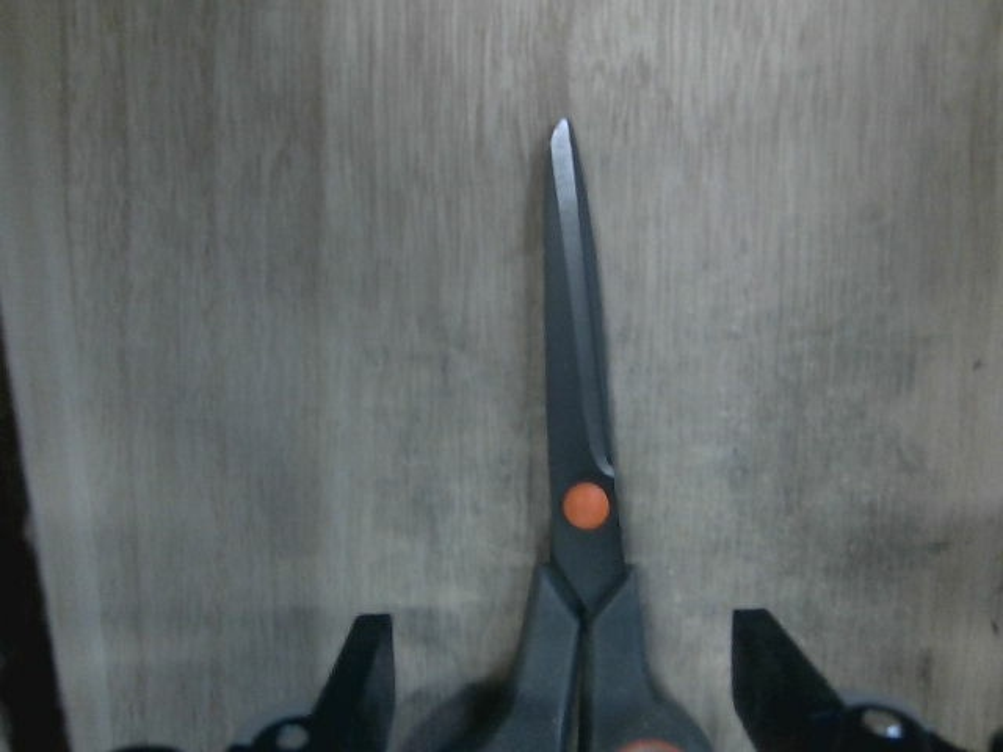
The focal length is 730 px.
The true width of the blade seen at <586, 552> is 0.012 meters.
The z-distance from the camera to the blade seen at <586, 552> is 0.161 meters.
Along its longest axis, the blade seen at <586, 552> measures 0.103 meters.
